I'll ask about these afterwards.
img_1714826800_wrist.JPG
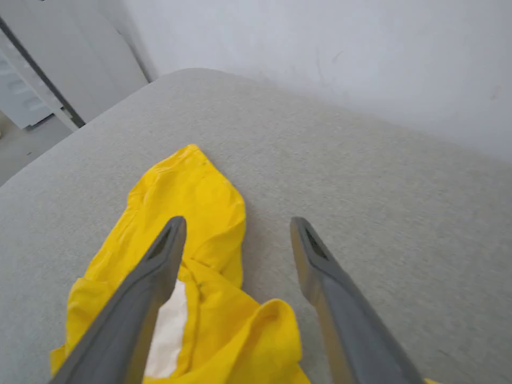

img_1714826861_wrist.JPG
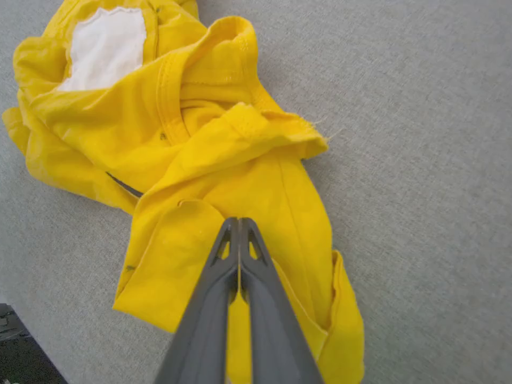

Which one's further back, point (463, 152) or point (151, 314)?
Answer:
Point (463, 152).
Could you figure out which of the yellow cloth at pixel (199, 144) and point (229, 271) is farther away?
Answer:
The yellow cloth at pixel (199, 144).
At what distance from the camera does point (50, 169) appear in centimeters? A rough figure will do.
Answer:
~15 centimeters.
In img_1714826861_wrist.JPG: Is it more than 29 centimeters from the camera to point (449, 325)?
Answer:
No.
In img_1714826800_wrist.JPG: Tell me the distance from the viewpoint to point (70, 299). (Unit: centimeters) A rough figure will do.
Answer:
~19 centimeters.
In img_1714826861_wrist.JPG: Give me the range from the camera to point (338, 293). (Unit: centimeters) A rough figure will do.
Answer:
~12 centimeters.
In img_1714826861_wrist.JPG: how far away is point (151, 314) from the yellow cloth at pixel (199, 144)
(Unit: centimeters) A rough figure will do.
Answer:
~8 centimeters.
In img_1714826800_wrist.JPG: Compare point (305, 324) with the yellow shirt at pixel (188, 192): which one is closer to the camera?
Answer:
Point (305, 324).
